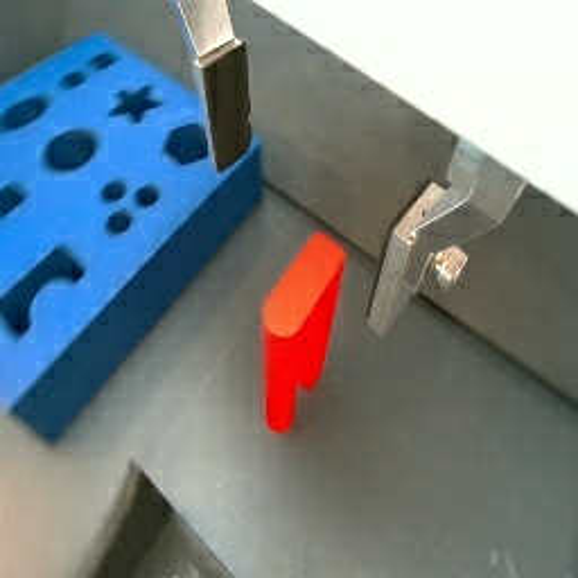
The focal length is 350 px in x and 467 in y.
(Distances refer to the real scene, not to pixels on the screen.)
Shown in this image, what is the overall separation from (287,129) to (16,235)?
224 millimetres

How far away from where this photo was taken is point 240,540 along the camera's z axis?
8.36 inches

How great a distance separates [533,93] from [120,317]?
0.240 metres

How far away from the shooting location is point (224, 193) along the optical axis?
28.5 cm

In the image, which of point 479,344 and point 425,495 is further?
point 479,344

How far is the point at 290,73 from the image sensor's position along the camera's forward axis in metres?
0.320

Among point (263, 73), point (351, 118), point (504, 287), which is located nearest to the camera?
point (504, 287)

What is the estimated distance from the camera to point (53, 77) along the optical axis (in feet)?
1.096

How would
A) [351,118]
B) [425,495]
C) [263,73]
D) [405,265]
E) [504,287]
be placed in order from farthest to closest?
[263,73] > [351,118] > [504,287] > [425,495] > [405,265]

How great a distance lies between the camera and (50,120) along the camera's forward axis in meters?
0.306

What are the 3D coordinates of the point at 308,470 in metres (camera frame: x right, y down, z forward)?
(0.017, 0.090, 0.231)

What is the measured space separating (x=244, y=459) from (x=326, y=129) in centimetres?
21.5

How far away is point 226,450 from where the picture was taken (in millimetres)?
236

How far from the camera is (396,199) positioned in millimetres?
289

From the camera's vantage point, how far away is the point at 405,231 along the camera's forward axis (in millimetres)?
110

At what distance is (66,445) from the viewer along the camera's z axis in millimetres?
234

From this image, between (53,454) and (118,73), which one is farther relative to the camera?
(118,73)

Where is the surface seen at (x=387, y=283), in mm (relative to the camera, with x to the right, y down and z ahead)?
(37, -1, 123)

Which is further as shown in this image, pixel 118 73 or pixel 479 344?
pixel 118 73

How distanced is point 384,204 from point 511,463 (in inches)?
6.62

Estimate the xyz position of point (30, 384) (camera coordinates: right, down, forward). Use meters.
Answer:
(-0.144, 0.041, 0.199)

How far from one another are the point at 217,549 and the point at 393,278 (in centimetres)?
16.9

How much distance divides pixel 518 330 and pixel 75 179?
348mm
